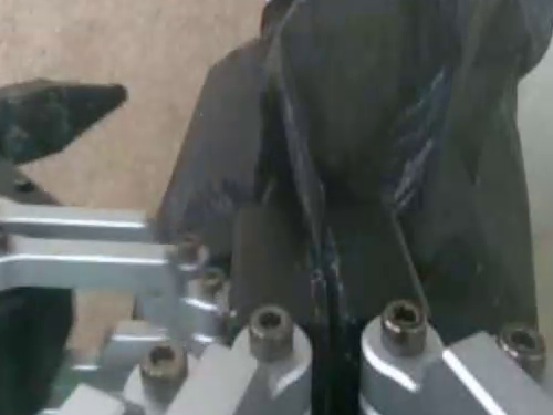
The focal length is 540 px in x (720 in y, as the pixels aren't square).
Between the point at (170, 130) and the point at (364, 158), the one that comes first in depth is the point at (364, 158).
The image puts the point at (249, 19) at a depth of 62.7 centimetres.
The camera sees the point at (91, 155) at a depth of 57.6 centimetres.
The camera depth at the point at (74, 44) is 64.2 centimetres.
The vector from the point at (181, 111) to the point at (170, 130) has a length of 2.1 centimetres.
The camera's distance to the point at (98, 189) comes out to 55.9 centimetres.
